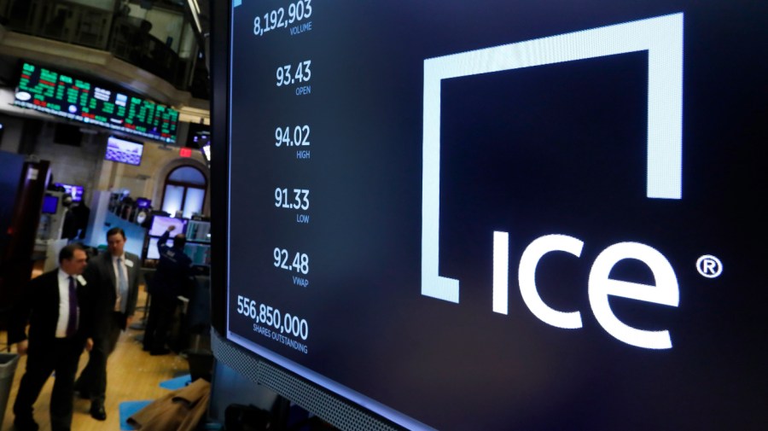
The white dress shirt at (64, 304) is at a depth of 4.4 m.
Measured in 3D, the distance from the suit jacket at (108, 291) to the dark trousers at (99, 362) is 0.7 m.
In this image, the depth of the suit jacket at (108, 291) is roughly 4.8 m.
